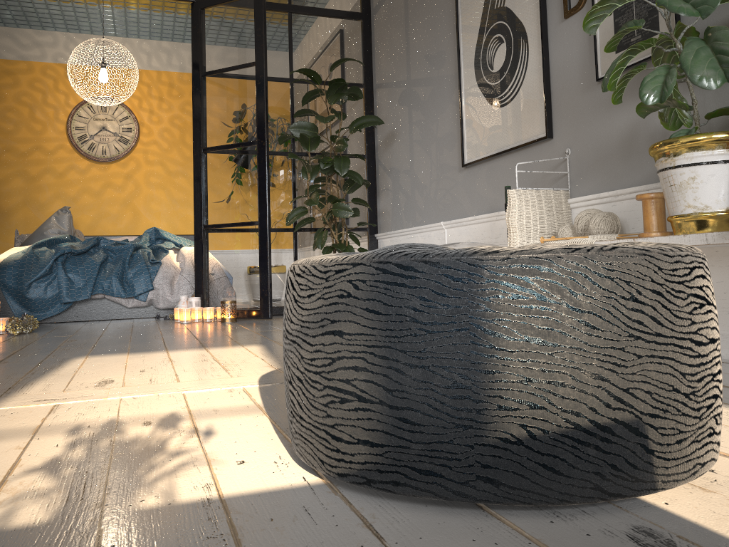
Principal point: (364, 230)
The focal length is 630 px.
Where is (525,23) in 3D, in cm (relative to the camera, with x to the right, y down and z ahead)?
(77, -99, 301)

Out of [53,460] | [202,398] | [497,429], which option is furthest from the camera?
[202,398]

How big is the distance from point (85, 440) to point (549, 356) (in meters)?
0.93

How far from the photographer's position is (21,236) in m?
6.17

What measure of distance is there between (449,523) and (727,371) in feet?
4.47

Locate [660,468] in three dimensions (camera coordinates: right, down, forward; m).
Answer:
(0.38, 0.30, 0.81)

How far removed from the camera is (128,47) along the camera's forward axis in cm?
700

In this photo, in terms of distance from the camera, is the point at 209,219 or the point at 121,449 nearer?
the point at 121,449

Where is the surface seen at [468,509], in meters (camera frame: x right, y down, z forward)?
(0.14, 0.36, 0.82)

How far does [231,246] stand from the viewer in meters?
4.39

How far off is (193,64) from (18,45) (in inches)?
127

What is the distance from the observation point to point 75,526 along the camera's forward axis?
2.65ft

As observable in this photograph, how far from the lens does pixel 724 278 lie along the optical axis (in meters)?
2.02

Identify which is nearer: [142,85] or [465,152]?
[465,152]

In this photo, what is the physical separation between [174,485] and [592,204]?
2.11m

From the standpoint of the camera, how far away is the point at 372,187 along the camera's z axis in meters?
4.98

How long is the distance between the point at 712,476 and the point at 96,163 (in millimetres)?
6872

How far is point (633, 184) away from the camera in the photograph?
7.85 feet

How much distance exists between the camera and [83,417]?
1.44 meters

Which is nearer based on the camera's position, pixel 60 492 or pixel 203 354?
pixel 60 492

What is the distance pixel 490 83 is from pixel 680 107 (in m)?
1.47

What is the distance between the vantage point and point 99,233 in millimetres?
6761

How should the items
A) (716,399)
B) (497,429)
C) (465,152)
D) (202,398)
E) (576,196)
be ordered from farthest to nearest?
(465,152) > (576,196) > (202,398) > (716,399) > (497,429)
